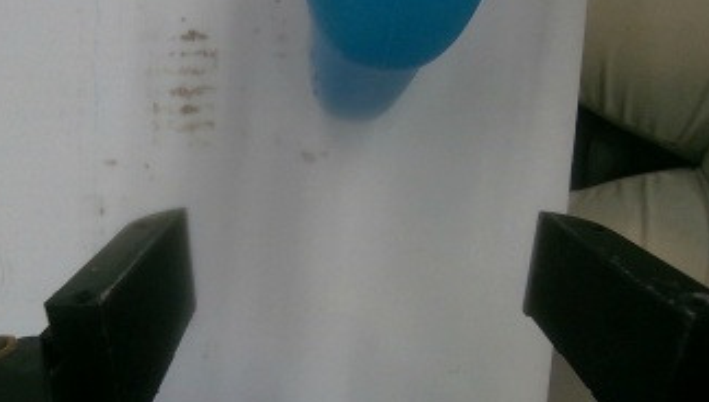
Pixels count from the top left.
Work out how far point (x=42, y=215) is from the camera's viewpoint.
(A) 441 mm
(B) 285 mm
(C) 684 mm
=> B
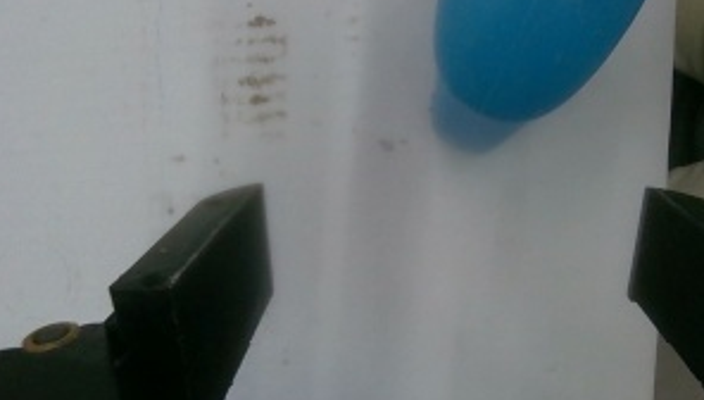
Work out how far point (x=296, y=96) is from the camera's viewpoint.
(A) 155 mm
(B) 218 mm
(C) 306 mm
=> C
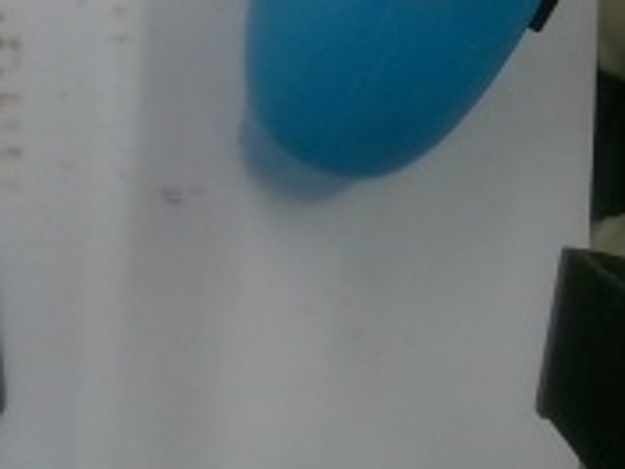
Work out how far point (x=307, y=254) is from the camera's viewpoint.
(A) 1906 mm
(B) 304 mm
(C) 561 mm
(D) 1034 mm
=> B
